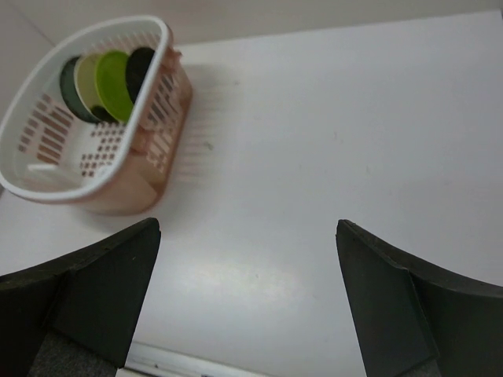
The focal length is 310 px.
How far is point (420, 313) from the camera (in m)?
0.071
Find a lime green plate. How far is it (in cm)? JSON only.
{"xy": [111, 66], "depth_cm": 62.3}
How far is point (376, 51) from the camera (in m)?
0.628
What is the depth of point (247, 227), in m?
0.547
